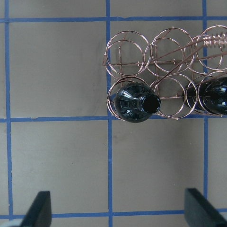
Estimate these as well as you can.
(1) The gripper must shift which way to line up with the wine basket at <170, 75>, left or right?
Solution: right
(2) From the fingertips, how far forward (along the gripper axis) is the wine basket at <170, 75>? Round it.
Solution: 39 cm
